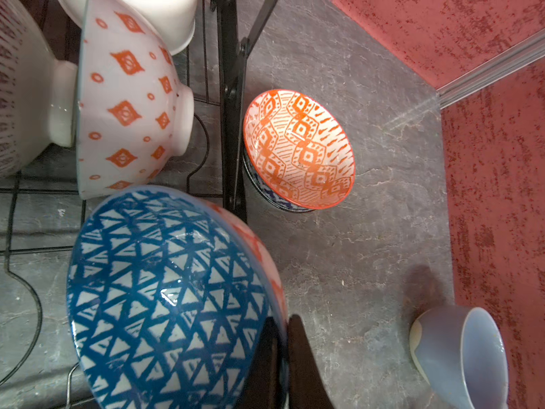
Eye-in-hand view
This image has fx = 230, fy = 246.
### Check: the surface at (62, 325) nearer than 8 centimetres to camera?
no

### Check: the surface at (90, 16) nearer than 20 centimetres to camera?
yes

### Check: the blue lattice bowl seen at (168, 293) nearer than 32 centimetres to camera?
yes

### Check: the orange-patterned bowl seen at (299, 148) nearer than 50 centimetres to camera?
yes

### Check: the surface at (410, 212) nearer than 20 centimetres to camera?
no

